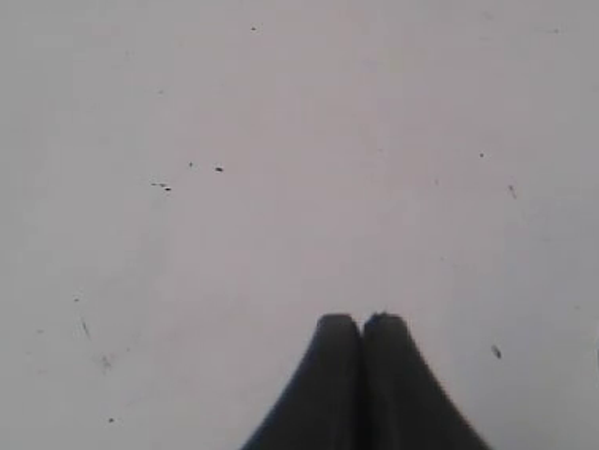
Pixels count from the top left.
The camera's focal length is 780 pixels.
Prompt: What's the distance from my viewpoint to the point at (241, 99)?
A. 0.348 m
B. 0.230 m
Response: A

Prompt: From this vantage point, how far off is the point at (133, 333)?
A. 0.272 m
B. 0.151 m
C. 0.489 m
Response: A

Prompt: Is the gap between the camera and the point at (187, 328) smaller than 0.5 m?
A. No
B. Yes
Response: B

